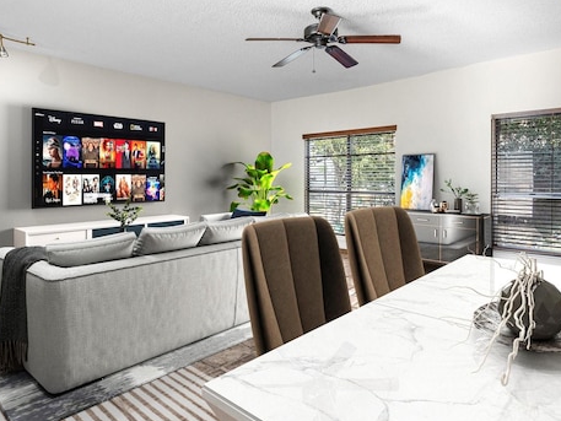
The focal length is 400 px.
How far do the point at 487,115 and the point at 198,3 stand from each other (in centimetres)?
364

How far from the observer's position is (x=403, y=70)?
199 inches

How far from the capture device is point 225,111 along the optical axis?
255 inches

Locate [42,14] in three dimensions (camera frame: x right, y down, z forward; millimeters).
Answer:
(-2033, -1679, 3318)

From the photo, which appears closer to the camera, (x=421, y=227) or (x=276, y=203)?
(x=421, y=227)

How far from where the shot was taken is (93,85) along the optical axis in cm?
496

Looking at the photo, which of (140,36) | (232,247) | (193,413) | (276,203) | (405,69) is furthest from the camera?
(276,203)

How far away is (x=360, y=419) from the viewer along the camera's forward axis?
0.75 metres

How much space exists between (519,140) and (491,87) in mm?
713

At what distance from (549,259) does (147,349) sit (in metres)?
4.30

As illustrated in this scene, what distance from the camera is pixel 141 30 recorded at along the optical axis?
369 centimetres

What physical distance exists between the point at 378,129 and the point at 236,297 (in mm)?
3710

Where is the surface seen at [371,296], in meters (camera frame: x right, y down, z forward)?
(0.39, 0.37, 1.78)

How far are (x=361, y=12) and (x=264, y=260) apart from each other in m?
2.71

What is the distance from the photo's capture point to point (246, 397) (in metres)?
0.83

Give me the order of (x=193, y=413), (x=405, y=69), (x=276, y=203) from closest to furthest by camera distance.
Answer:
1. (x=193, y=413)
2. (x=405, y=69)
3. (x=276, y=203)

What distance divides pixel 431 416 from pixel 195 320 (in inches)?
91.0

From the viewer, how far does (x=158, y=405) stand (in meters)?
2.18

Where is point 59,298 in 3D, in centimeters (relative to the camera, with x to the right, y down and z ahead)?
(-116, 46, 215)

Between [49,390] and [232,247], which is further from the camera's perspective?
[232,247]

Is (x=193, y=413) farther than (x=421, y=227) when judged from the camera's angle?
No

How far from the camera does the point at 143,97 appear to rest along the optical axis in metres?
5.46

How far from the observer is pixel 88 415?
6.84 feet
